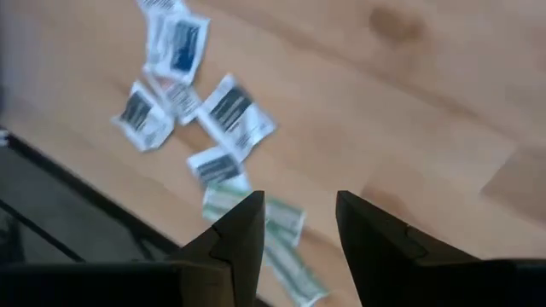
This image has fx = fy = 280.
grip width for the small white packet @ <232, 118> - 0.054 m
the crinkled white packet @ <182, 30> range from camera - 0.214 m
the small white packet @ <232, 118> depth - 0.221 m
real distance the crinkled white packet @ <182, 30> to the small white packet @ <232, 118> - 0.078 m
